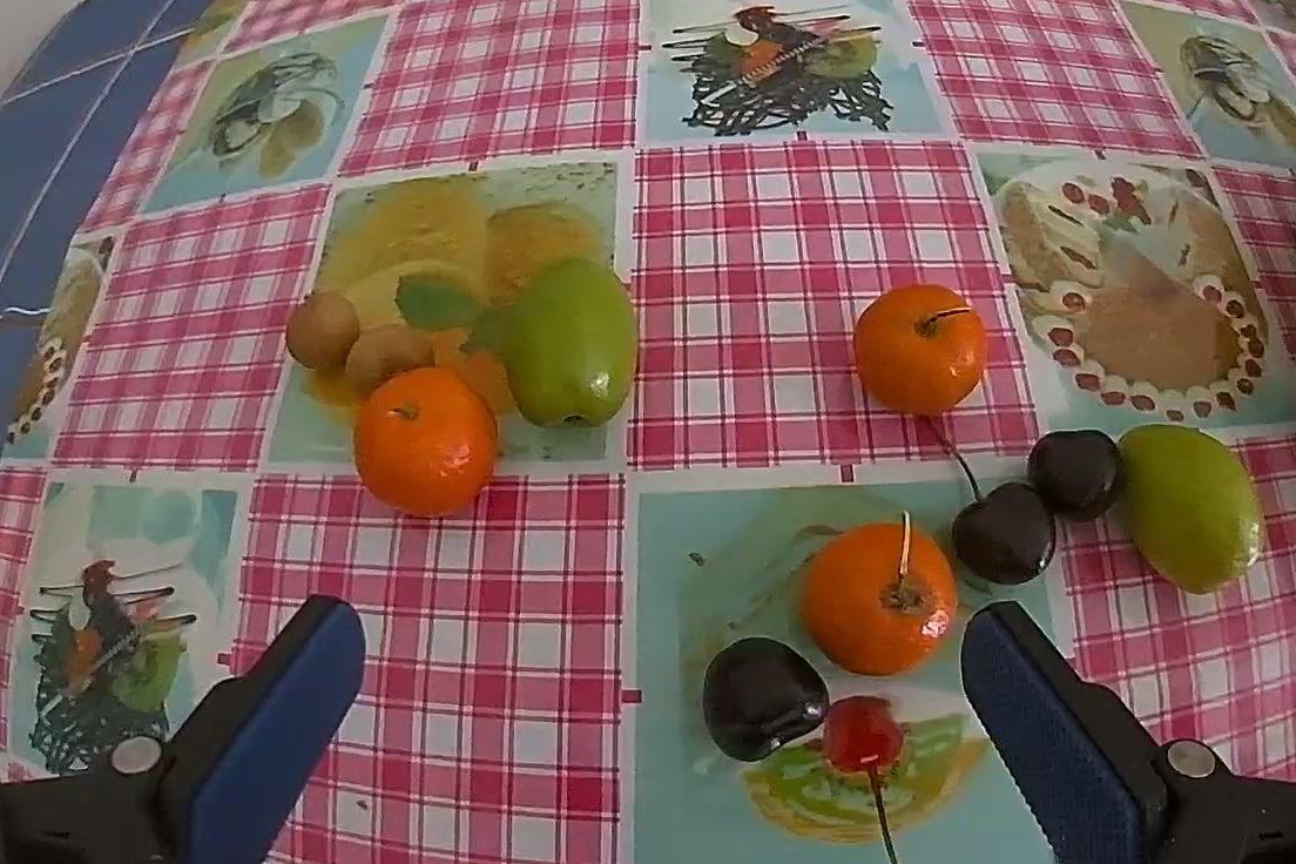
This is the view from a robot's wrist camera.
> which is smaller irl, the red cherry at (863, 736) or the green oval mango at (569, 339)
red cherry
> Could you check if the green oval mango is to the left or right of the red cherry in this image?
left
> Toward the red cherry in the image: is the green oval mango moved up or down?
down
